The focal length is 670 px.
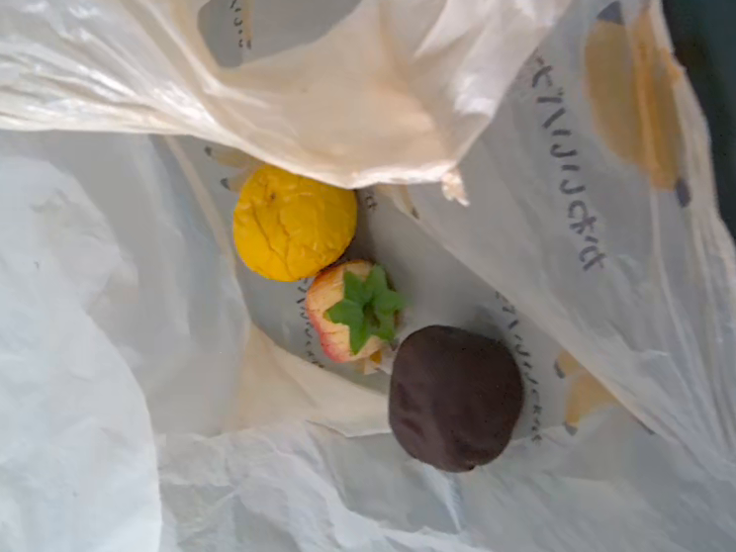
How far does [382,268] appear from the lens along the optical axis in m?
0.321

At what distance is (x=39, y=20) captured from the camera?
113mm

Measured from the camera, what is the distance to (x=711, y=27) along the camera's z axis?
185 mm

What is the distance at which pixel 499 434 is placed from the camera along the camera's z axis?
0.905 ft

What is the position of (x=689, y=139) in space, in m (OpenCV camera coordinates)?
(0.097, -0.039, 0.199)

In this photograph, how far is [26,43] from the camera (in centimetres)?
11.5

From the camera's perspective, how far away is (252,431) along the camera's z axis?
0.334 metres

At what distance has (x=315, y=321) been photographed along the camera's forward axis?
0.321 metres

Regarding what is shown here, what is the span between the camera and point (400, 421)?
28.2cm

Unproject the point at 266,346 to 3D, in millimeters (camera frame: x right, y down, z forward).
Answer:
(-53, 34, 357)

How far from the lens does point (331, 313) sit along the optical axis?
31.2 cm
